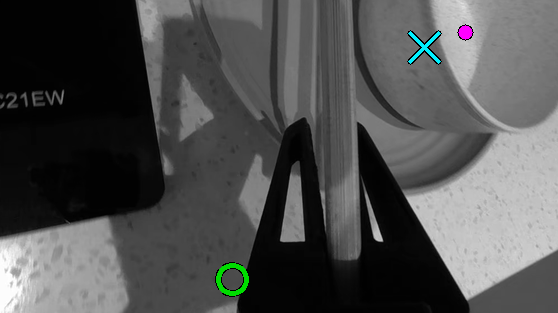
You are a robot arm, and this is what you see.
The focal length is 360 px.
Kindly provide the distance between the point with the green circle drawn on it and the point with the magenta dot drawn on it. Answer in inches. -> About 7.5 inches
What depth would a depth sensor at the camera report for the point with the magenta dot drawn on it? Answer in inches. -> About 8.3 inches
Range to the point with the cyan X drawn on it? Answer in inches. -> About 5.4 inches
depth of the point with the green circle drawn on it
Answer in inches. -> About 5.9 inches
